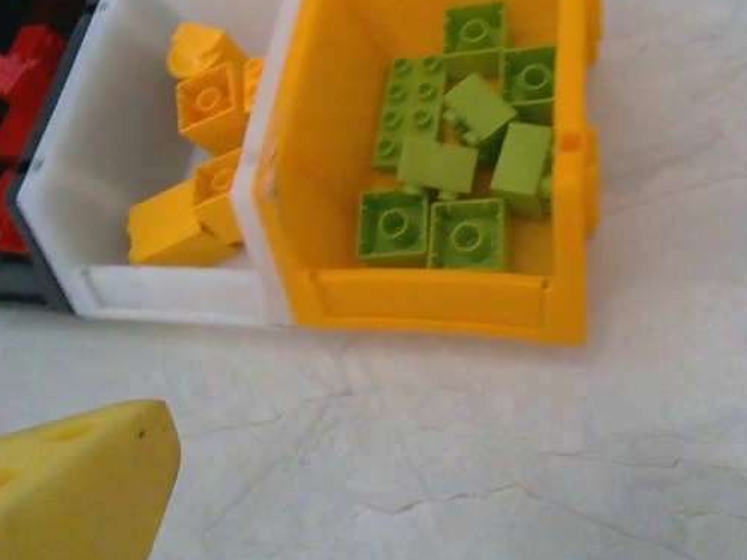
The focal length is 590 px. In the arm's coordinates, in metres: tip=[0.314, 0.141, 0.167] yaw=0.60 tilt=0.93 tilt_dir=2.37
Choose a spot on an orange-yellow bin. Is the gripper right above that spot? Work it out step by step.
Orange-yellow bin: pixel (437, 301)
Spot straight below the gripper: (573, 463)
Offset right in the picture ≈ -0.042 m
Offset up in the picture ≈ 0.057 m
Picture right, in the arm's axes = (cos(yaw), sin(yaw)) = (cos(0.60), sin(0.60)) = (0.825, 0.565)
Picture up, in the arm's axes = (-sin(yaw), cos(yaw)) = (-0.565, 0.825)
Move = offset right · picture right + offset up · picture up = -0.042 · (0.825, 0.565) + 0.057 · (-0.565, 0.825) = (-0.067, 0.023) m
Target = tip + move = (0.314, 0.141) + (-0.067, 0.023) = (0.247, 0.164) m
Distance to move = √((-0.067)² + 0.023²) = 0.071 m
Lined up (within 0.02 m)? 0.071 ≥ 0.02, so no
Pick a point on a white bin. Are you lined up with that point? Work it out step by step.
White bin: pixel (166, 294)
Spot straight below the gripper: (573, 463)
Offset right in the picture ≈ -0.169 m
Offset up in the picture ≈ 0.071 m
Picture right, in the arm's axes = (cos(yaw), sin(yaw)) = (cos(0.60), sin(0.60)) = (0.825, 0.565)
Picture up, in the arm's axes = (-sin(yaw), cos(yaw)) = (-0.565, 0.825)
Move = offset right · picture right + offset up · picture up = -0.169 · (0.825, 0.565) + 0.071 · (-0.565, 0.825) = (-0.180, -0.037) m
Target = tip + move = (0.314, 0.141) + (-0.180, -0.037) = (0.134, 0.104) m
Distance to move = √((-0.180)² + (-0.037)²) = 0.184 m
Lined up (within 0.02 m)? 0.184 ≥ 0.02, so no
